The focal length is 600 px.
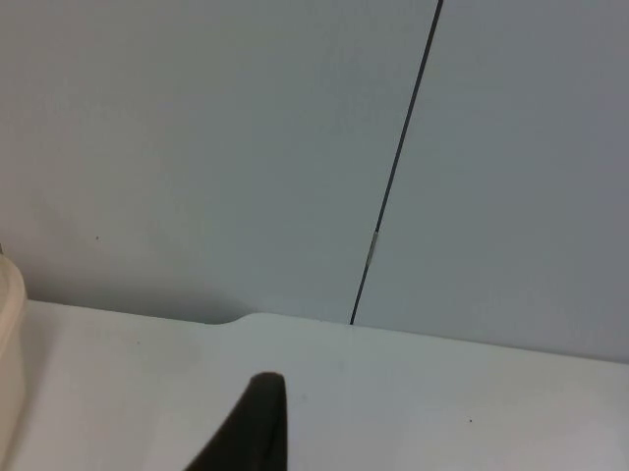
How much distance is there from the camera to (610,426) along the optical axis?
2.047ft

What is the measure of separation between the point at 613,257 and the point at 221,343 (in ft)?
1.315

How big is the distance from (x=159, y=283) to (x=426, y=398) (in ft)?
1.009

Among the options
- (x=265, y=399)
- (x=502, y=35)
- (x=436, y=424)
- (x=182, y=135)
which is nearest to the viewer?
(x=265, y=399)

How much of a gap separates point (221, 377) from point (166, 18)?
1.109ft

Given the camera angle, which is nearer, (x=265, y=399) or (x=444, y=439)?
(x=265, y=399)

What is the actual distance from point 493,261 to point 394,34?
0.847ft

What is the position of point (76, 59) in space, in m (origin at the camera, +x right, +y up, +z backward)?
(-0.187, 0.153, -0.477)

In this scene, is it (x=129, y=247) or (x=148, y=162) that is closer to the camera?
(x=148, y=162)

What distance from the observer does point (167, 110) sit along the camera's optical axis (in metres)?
0.502

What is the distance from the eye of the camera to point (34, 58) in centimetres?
47.9

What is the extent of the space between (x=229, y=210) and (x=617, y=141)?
0.342 m

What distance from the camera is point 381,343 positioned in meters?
0.665

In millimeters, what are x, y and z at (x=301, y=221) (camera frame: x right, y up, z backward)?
(-12, 31, -575)

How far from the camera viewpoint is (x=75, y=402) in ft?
1.837

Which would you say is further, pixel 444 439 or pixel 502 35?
pixel 444 439

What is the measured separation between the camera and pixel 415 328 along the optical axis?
67.4 cm

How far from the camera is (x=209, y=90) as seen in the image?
0.486 m

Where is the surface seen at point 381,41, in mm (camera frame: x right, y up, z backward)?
(50, 157, -446)

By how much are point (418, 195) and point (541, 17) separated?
0.177m

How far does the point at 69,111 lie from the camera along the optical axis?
0.510 m

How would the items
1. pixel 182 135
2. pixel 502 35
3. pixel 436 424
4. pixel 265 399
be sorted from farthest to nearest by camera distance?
pixel 436 424
pixel 182 135
pixel 502 35
pixel 265 399

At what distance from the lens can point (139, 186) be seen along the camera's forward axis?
56.1 cm
